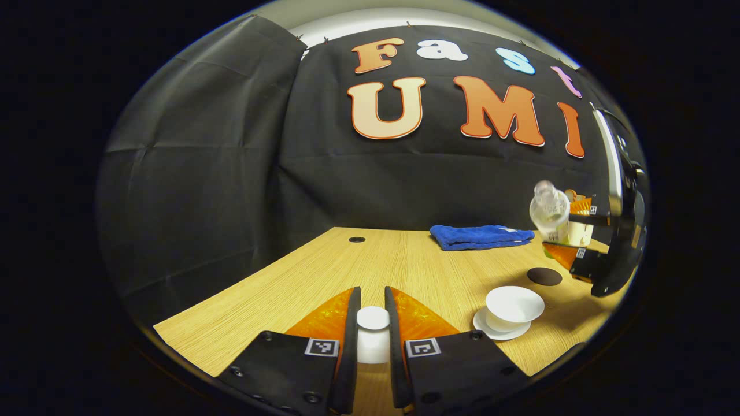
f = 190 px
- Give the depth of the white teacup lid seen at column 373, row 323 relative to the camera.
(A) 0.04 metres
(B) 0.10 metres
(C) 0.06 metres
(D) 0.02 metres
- B
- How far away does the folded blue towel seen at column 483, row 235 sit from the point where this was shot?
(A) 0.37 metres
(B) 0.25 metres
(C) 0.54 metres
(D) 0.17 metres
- C
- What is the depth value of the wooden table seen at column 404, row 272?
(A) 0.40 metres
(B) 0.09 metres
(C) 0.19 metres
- A
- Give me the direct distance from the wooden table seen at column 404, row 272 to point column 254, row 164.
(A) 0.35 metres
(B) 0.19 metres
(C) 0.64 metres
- C
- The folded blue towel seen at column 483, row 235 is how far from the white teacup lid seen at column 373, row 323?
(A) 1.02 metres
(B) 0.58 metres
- B
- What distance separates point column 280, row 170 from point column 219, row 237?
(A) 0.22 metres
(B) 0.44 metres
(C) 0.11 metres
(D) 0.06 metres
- B
